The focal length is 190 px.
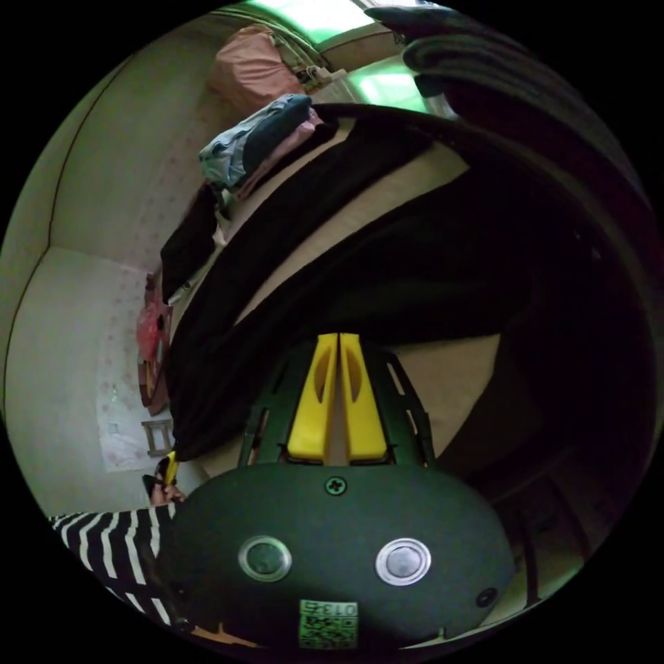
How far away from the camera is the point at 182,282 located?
1.876 ft

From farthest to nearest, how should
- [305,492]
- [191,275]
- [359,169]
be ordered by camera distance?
[191,275] > [359,169] > [305,492]

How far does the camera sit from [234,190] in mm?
421

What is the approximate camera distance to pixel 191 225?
19.05 inches

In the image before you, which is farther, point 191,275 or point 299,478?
point 191,275

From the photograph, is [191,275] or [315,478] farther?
[191,275]

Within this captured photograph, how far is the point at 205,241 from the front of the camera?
0.486m

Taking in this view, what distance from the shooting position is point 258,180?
43.1cm

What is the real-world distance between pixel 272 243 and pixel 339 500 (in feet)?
1.259

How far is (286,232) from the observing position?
0.321 meters

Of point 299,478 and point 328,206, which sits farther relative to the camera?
point 328,206

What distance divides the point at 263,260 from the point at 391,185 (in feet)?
0.848

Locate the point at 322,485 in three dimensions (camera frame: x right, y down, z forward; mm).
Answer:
(-3, 40, 44)

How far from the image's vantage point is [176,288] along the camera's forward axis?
578mm

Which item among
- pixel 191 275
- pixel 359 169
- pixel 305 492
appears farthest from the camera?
pixel 191 275

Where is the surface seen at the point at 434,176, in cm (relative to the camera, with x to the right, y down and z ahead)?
(13.8, -22.4, 19.3)

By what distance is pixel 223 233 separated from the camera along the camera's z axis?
496 millimetres

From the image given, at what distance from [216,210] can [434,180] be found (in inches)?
24.79

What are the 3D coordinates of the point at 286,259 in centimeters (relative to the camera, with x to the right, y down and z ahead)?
(-8.6, -13.8, 32.2)

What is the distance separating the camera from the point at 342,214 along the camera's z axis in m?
0.267

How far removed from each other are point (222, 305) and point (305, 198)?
0.279 m

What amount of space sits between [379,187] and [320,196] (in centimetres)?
10.8

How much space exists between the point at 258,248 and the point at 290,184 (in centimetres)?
15.8
